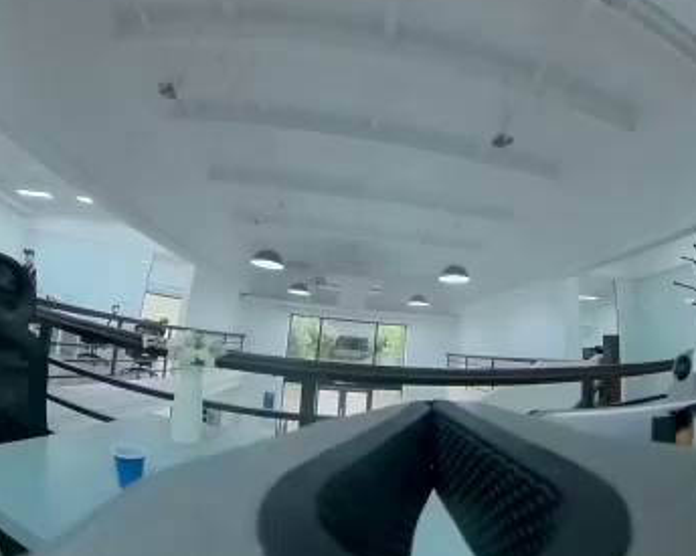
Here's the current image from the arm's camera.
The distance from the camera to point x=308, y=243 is 6620mm.
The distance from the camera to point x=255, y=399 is 7117mm.
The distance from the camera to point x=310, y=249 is 6657mm.
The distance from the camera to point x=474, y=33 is 1948mm.
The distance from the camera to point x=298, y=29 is 2282mm.
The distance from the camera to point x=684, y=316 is 2526mm.
